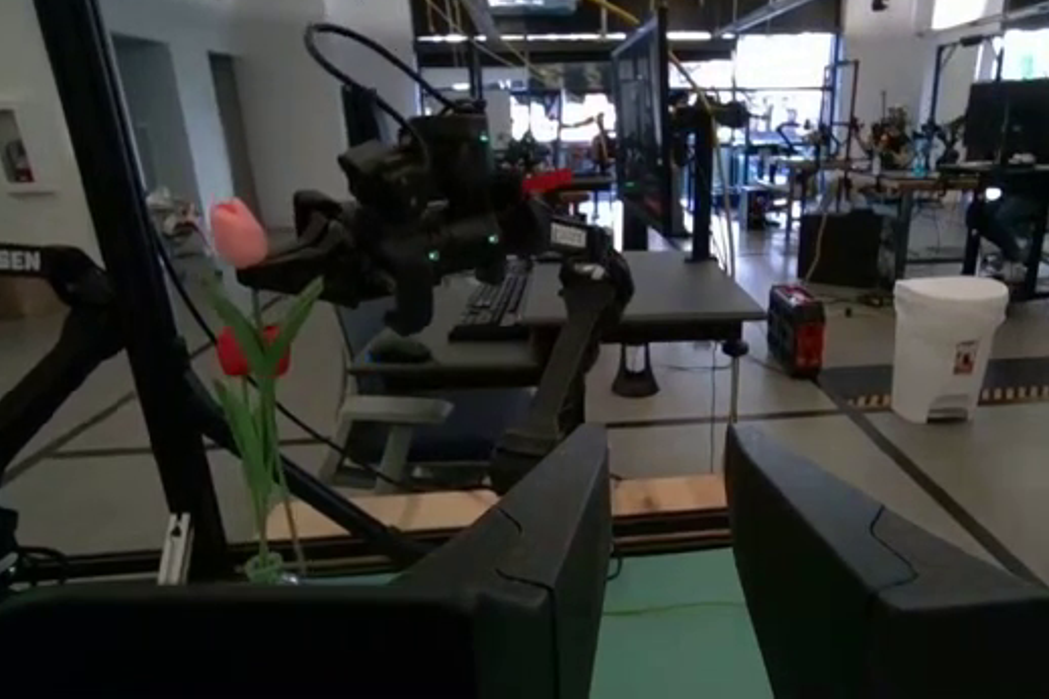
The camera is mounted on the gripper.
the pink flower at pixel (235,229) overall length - 4cm
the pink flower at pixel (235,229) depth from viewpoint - 43cm
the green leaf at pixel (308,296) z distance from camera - 46cm
